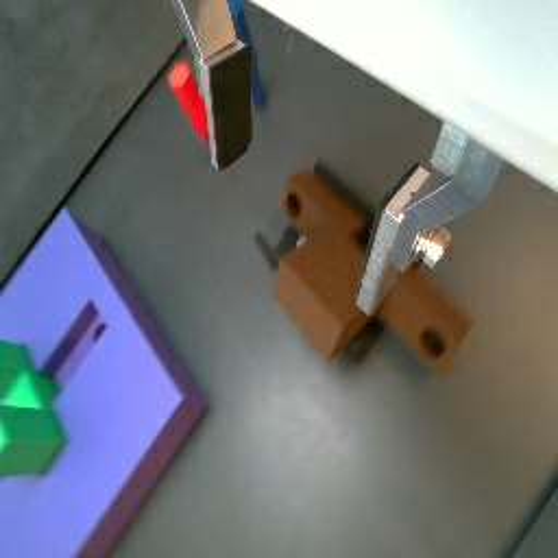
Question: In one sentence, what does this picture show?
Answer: It shows a gripper with two metal fingers above a grey surface, with a brown part with holes in it, a purple board holding a green piece, and red and blue objects nearby.

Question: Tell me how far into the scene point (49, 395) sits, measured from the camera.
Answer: 32.9 cm.

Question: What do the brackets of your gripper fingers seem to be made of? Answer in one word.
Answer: Metal

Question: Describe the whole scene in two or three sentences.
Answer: My two gripper fingers reach down from the top of the view over a dark grey surface, with a brown part that has round holes partly behind the right finger. At the lower left is a purple board with a slot in it and a green piece on it. A red object and a blue object are partly hidden behind the left finger, and a plain white shape fills the top right corner.

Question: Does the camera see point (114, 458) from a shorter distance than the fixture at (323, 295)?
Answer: No.

